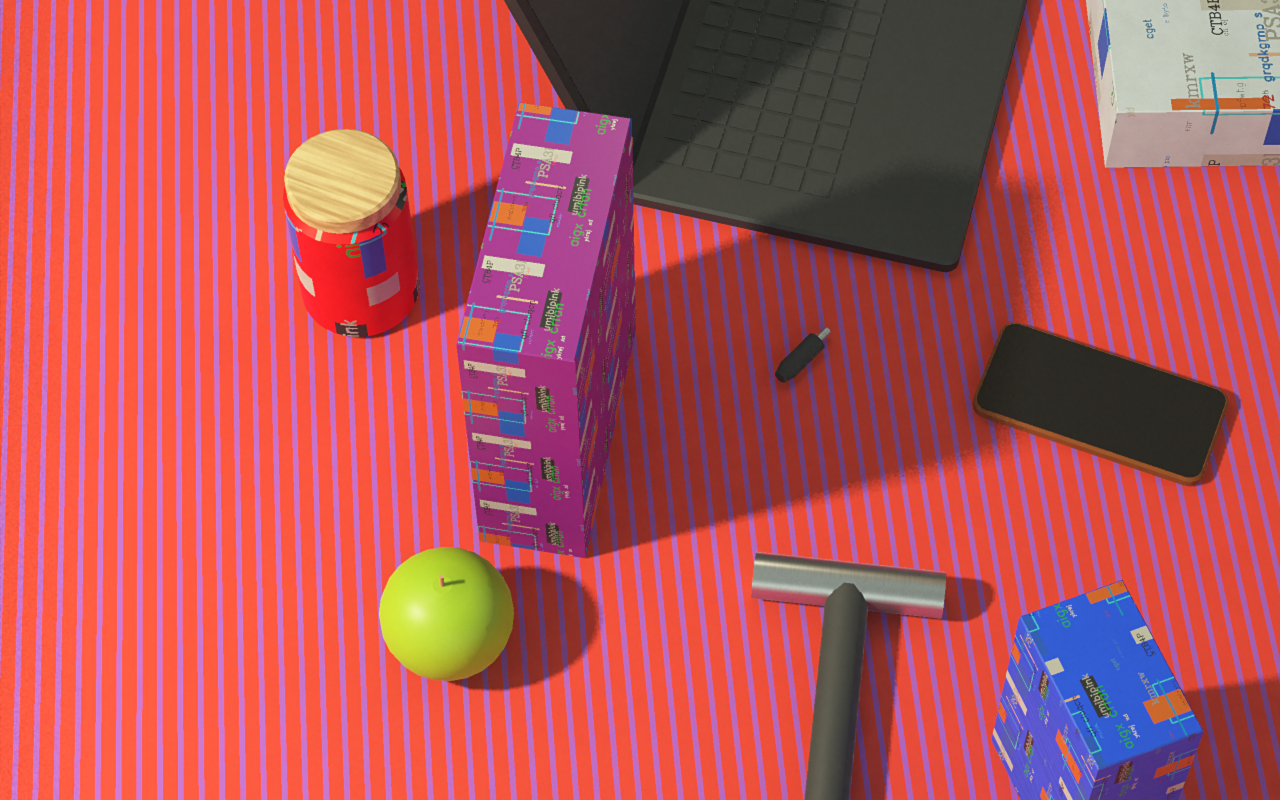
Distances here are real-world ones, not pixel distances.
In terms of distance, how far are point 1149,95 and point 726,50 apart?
0.274 m

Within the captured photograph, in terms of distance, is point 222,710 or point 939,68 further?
point 939,68

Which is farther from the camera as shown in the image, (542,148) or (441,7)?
(441,7)

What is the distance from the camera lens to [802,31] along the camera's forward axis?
74.05 inches

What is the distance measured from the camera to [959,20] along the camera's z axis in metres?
1.886

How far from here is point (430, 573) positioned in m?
1.614

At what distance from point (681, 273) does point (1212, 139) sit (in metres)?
0.344

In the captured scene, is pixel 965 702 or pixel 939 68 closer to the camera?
pixel 965 702

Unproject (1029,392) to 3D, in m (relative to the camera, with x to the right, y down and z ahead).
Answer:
(0.234, -0.005, 1.742)

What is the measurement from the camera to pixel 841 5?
189.3 cm

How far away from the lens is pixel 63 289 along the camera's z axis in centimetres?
179.7

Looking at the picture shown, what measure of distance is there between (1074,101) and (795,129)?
0.184m

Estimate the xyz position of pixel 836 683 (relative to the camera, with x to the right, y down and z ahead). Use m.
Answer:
(0.110, 0.159, 1.624)

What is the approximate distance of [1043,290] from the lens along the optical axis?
70.48 inches

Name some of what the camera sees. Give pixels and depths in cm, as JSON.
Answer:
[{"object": "phone", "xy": [1101, 403], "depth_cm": 173.8}, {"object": "hammer", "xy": [842, 643], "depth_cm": 163.7}]

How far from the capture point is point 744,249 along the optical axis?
1.808 m

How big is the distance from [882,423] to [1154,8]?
0.329 m

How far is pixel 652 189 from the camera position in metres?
1.818
